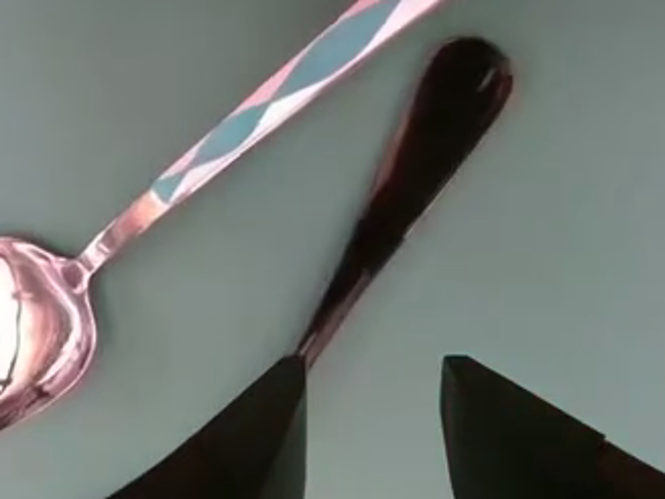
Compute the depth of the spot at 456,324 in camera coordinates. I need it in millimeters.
About 152mm.

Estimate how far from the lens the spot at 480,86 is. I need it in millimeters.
About 135mm.

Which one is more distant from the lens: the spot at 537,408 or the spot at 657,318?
The spot at 657,318.

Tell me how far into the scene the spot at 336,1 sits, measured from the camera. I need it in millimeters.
About 130mm.

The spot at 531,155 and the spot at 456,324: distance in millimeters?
About 41mm.

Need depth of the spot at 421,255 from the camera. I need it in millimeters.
About 147mm.

